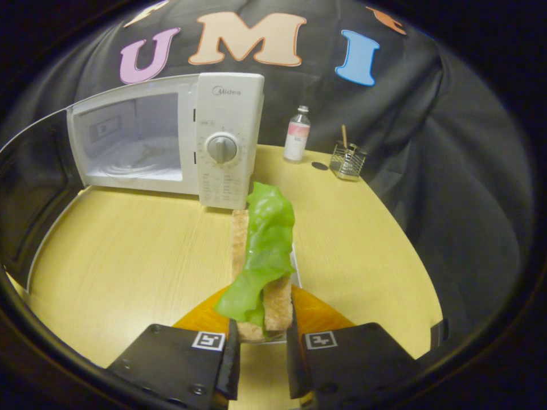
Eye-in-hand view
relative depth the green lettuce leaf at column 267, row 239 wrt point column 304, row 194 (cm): -32.8
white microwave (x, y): column 226, row 114
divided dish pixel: no divided dish visible
